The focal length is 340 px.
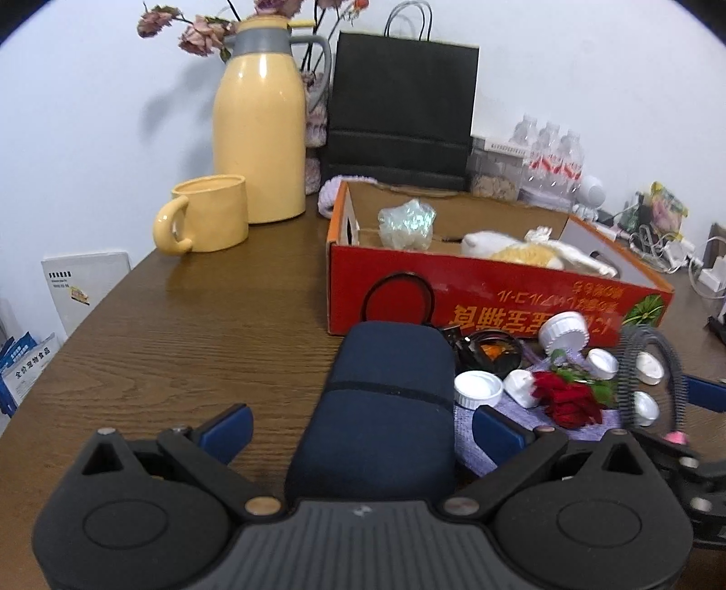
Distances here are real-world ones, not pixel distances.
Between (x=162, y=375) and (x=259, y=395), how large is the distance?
7.4 cm

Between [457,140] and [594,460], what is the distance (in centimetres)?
59.4

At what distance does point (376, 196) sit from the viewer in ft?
1.298

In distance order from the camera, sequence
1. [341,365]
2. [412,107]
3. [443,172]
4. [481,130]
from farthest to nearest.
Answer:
1. [481,130]
2. [443,172]
3. [412,107]
4. [341,365]

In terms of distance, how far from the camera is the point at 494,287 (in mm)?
219

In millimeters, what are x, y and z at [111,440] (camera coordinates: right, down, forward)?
(-72, 32, 72)

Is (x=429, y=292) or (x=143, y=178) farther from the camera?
(x=143, y=178)

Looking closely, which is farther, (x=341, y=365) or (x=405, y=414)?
(x=341, y=365)

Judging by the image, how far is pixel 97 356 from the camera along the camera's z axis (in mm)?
204

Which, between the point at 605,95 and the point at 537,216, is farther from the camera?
the point at 605,95

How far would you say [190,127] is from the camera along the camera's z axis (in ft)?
1.880

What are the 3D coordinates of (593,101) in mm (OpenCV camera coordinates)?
(551, -543, 528)

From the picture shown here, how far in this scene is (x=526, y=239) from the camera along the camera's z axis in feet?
1.051

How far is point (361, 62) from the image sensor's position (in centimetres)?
44.8

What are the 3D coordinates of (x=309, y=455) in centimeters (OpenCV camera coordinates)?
(-2.4, 5.5, 13.7)

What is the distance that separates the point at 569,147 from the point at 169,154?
0.912 metres

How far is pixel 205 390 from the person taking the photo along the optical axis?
0.193 meters

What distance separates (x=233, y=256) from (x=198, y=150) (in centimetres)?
45.8

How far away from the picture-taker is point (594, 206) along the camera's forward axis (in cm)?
63.4

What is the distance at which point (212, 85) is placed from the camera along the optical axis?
1.719ft

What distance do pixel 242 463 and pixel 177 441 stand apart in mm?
84

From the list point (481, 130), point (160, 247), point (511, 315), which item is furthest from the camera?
point (481, 130)

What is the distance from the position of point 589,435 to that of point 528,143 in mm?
668
